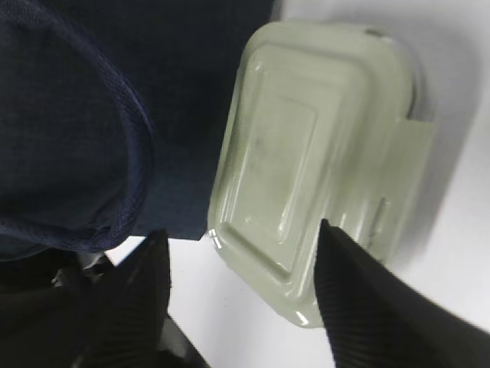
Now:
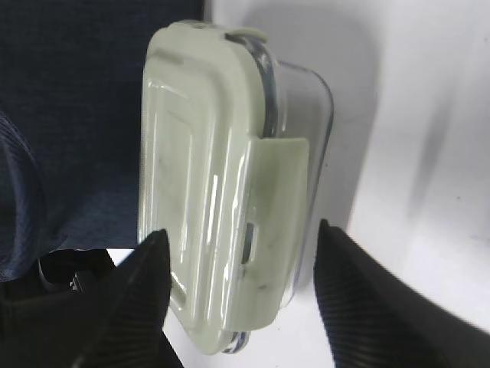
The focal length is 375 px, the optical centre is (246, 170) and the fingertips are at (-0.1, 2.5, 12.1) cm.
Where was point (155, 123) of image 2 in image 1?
[258, 106]
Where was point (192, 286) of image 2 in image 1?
[301, 261]
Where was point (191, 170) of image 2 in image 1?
[310, 149]
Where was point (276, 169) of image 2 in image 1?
[411, 149]
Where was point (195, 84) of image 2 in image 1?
[329, 70]
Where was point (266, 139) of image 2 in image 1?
[410, 120]
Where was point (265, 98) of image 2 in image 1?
[412, 85]
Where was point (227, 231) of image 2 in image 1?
[357, 205]
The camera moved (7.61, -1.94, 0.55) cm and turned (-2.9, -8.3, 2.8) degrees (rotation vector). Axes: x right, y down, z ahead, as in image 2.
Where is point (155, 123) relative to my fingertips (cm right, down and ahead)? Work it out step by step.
In image 1: (258, 106)
Lens distortion: small
With the camera's turn undone = (258, 106) rotated by (2.9, 8.3, -2.8) degrees = (310, 83)
Shift in x = 310 - 155 = 155 px
Pixels from centre = 310 - 246 = 64 px
Depth = (focal length * move right - pixels from centre * move ahead) / shift = (375 * 7.61 - 64 * 0.55) / 155 = (2853.75 - 35.2) / 155 = 2818.55 / 155 = 18.2 cm
Right of the camera = (x - centre x) * depth / focal length = (155 - 246) * 18.2 / 375 = -4.4 cm
Down from the camera = (y - centre y) * depth / focal length = (123 - 170) * 18.2 / 375 = -2.3 cm
From the fingertips = (right, down, depth) - fingertips = (-4.4, -2.3, 18.2) - (-0.1, 2.5, 12.1) = (-4.3, -4.8, 6.1) cm
Between the fingers? no
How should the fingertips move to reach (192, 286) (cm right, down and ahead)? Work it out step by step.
In image 1: (301, 261)
Lens distortion: small
With the camera's turn undone = (301, 261) rotated by (2.9, 8.3, -2.8) degrees = (361, 240)
Shift in x = 361 - 192 = 169 px
Pixels from centre = 361 - 246 = 115 px
Depth = (focal length * move right - pixels from centre * move ahead) / shift = (375 * 7.61 - 115 * 0.55) / 169 = (2853.75 - 63.25) / 169 = 2790.5 / 169 = 16.5 cm
Right of the camera = (x - centre x) * depth / focal length = (192 - 246) * 16.5 / 375 = -2.4 cm
Down from the camera = (y - centre y) * depth / focal length = (286 - 170) * 16.5 / 375 = 5.1 cm
From the fingertips = (right, down, depth) - fingertips = (-2.4, 5.1, 16.5) - (-0.1, 2.5, 12.1) = (-2.3, 2.6, 4.4) cm
Between the fingers? no
